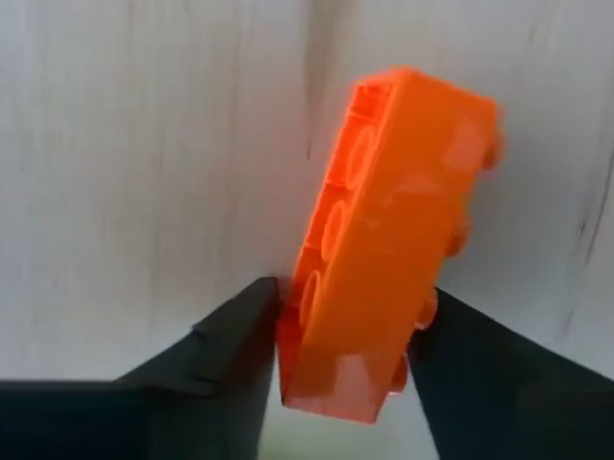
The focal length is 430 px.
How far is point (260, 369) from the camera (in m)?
0.080
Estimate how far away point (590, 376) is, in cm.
6.2
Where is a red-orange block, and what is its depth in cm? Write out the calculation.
Location: (389, 248)
Endpoints: (328, 416), (439, 79)
Span in the image = sqrt((439 - 328)^2 + (416 - 79)^2) = 355 px
Real span ≈ 6.2 cm
Depth = focal length * real span / span in the image = 430 * 6.2 / 355 = 7.5 cm
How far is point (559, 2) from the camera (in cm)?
9.6
